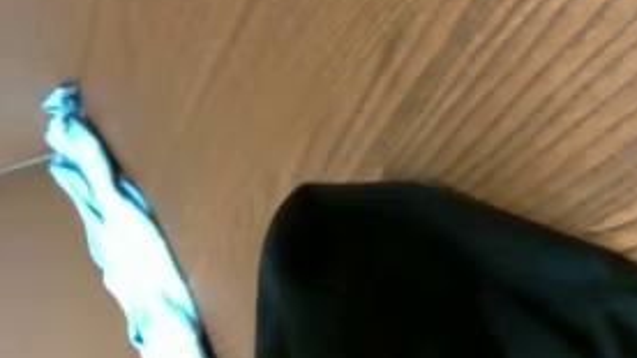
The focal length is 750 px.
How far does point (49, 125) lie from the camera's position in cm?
93.2

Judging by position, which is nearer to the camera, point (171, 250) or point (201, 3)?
point (201, 3)

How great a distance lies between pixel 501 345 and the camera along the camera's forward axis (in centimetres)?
30.8

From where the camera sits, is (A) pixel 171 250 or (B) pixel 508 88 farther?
(A) pixel 171 250

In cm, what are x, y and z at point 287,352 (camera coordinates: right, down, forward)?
(-1.4, 8.6, 38.0)

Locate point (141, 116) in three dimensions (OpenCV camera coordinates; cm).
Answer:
(-15.4, -5.6, 72.0)

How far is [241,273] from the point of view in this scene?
0.62 meters

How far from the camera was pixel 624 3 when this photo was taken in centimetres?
23.4

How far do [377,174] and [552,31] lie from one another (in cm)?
15.2

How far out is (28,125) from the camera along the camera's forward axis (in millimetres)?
919

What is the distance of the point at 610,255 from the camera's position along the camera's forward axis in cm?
26.5

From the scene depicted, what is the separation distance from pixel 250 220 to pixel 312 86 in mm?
163

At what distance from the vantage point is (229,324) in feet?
2.21

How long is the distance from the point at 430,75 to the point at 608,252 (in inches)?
4.59

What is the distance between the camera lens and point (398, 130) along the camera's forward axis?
0.37m

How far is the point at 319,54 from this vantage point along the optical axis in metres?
0.41

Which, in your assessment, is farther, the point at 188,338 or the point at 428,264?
the point at 188,338

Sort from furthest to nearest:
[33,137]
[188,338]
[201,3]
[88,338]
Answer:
1. [88,338]
2. [33,137]
3. [188,338]
4. [201,3]

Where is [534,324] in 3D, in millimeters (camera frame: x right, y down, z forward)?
(86, 58, 290)

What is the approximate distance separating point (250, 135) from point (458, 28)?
0.24m

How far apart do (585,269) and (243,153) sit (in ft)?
1.05

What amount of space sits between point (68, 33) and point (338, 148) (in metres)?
0.44

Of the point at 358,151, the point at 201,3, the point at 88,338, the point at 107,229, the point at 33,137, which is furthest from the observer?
the point at 88,338
